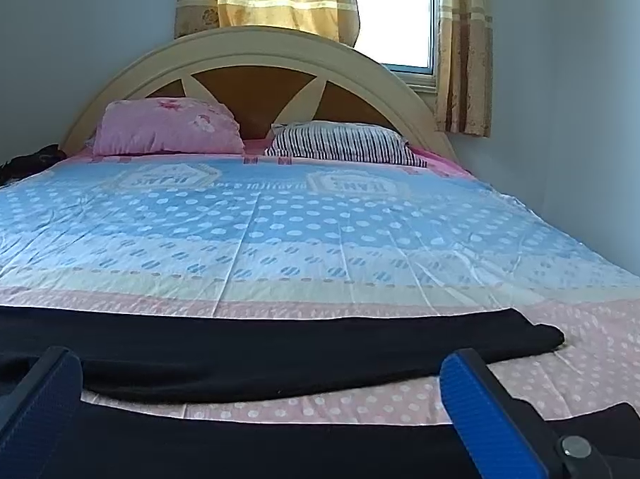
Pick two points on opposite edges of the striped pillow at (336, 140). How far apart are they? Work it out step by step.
True span ≈ 54.0 cm
Opposite edges: (273, 136), (408, 146)
Apparent span = √((408 − 273)² + (146 − 136)²) = 135 px
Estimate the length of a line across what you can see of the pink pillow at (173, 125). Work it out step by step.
True span ≈ 55.7 cm
Opposite edges: (97, 127), (238, 125)
Apparent span = √((238 − 97)² + (127 − 125)²) = 141 px
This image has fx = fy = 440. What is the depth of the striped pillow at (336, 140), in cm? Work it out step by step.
Depth = focal length × true span ÷ apparent span = 440 × 54.0 ÷ 135 = 176.0 cm
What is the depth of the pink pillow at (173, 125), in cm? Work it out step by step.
Depth = focal length × true span ÷ apparent span = 440 × 55.7 ÷ 141 = 173.8 cm
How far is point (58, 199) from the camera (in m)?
1.055
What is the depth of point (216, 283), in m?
0.636
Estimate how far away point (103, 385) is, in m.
0.393
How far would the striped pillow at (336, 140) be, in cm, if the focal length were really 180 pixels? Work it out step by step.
Depth = focal length × true span ÷ apparent span = 180 × 54.0 ÷ 135 = 72.0 cm
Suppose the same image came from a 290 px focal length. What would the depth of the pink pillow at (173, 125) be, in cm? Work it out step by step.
Depth = focal length × true span ÷ apparent span = 290 × 55.7 ÷ 141 = 114.6 cm
